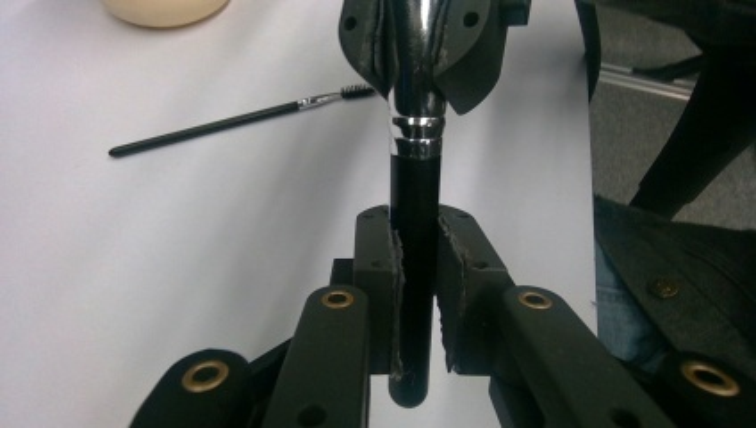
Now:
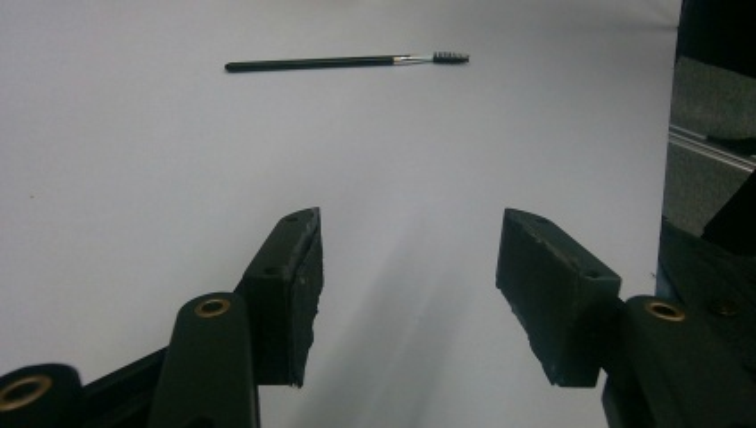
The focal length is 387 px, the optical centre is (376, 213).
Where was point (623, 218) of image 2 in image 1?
[557, 244]
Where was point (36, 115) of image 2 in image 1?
out of view
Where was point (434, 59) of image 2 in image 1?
[343, 95]
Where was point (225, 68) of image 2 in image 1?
[109, 155]
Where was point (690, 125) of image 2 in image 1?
[616, 60]
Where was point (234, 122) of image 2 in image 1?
[132, 220]
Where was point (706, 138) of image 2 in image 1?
[632, 70]
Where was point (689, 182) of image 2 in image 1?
[623, 118]
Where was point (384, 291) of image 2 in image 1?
hidden
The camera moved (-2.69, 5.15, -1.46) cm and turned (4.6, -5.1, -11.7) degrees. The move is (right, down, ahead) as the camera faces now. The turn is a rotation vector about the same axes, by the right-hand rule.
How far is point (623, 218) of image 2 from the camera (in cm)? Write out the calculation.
In image 1: (557, 244)
Lens distortion: small
With the camera's turn undone = (557, 244) rotated by (-4.6, 5.1, 11.7) degrees = (589, 320)
Parallax in y = 320 - 218 = 102 px
Pixels from centre = 320 - 213 = 107 px
Depth = (focal length * move down - pixels from centre * move ahead) / parallax = (387 * 5.15 - 107 * (-1.46)) / 102 = (1993.05 - (-156.22)) / 102 = 2149.27 / 102 = 21.1 cm
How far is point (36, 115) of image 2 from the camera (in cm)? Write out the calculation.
In image 1: out of view, so can't triangulate
Depth by eye: about 22.8 cm
